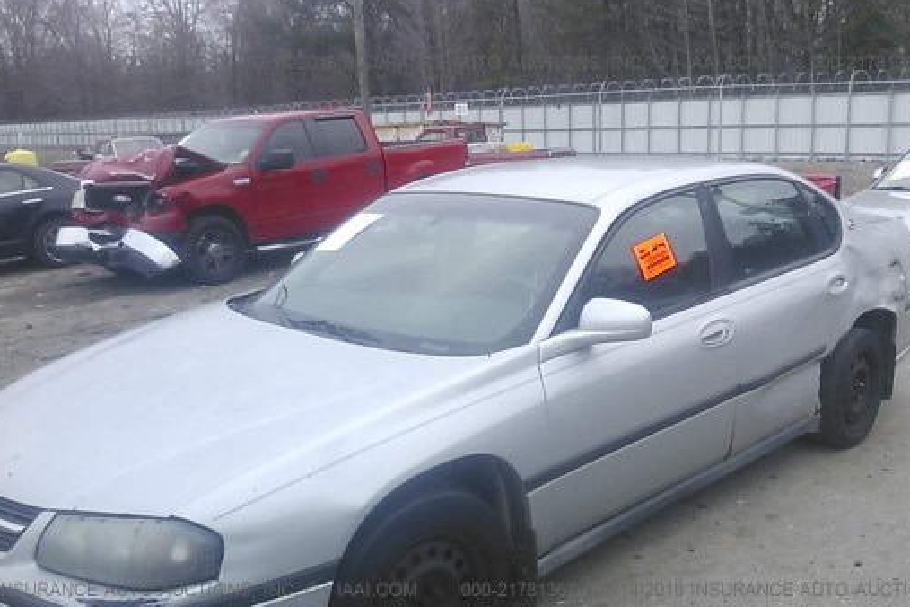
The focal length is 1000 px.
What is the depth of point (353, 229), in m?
4.46
